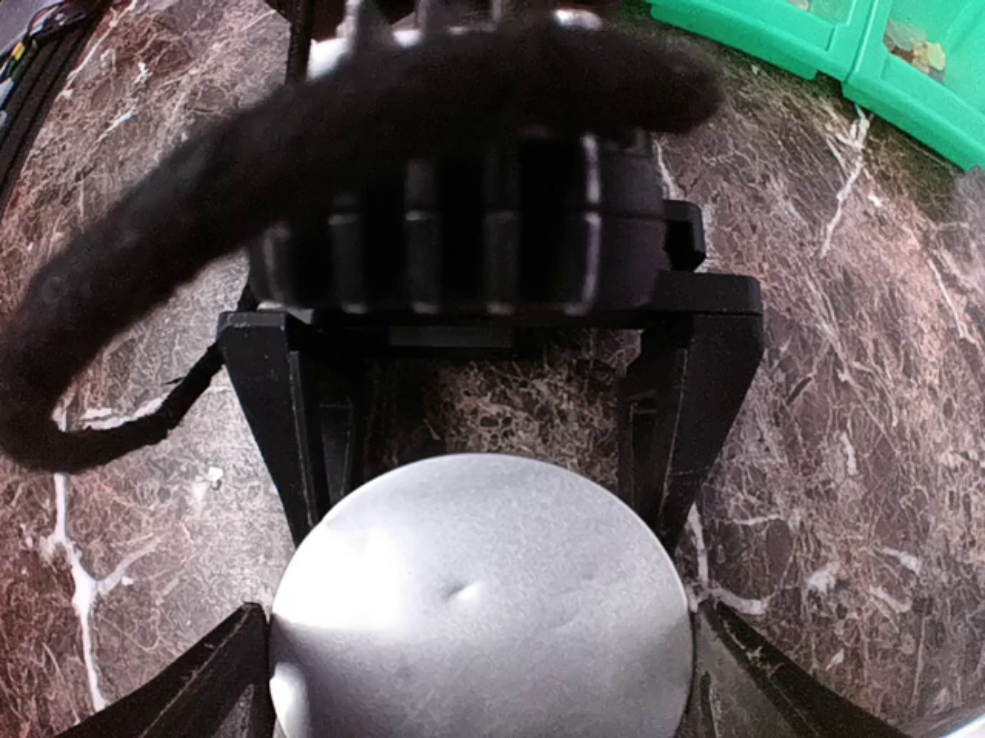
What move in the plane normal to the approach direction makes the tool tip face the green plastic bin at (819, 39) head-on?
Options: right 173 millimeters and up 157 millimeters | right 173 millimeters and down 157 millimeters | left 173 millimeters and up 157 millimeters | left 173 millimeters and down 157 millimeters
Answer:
right 173 millimeters and up 157 millimeters
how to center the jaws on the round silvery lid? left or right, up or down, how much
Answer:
left 0 millimeters and up 14 millimeters
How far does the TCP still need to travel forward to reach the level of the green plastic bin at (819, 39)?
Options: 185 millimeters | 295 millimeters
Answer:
185 millimeters
